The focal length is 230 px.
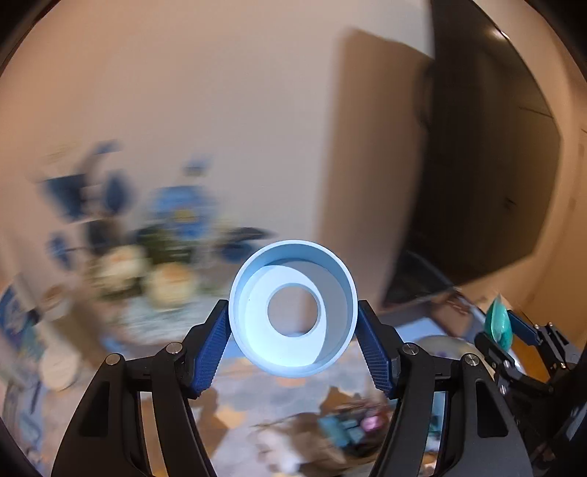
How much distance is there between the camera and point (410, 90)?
24.8 centimetres

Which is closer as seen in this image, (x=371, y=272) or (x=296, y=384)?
(x=296, y=384)

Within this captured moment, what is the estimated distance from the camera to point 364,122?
0.264 m

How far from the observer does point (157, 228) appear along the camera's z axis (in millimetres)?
229

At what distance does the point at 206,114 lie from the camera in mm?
216

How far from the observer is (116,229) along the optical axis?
24.5 centimetres

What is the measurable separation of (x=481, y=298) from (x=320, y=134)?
100.5 centimetres

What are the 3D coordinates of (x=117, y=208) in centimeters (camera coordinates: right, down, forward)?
(-23.2, -4.9, 23.4)

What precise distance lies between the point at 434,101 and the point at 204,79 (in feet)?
0.867

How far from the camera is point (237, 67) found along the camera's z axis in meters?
0.196

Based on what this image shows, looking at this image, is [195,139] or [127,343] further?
[127,343]

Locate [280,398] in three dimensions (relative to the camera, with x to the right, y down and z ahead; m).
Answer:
(-0.018, 0.259, 0.316)

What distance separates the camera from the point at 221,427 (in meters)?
0.257

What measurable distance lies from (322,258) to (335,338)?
42mm

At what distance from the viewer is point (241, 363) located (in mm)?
377

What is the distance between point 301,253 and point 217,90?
0.220m

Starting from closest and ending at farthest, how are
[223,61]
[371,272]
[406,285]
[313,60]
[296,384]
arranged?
[223,61]
[313,60]
[406,285]
[296,384]
[371,272]

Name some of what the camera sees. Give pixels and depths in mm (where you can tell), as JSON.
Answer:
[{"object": "tablecloth", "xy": [257, 389], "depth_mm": 329}, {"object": "dark doorway", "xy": [488, 176]}, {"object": "light blue ring", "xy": [292, 309]}]
